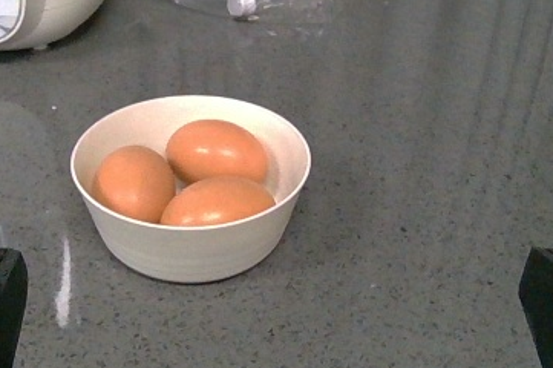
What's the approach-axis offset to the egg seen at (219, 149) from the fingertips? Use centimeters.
~19.7 centimeters
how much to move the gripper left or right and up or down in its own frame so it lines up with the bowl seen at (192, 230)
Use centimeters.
left by 1.7 centimeters, then down by 9.5 centimeters
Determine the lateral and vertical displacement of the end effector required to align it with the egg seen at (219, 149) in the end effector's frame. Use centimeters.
left by 0.5 centimeters, then down by 10.1 centimeters
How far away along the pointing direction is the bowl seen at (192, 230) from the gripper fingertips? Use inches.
~4.9 inches
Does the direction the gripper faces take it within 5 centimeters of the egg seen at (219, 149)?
no
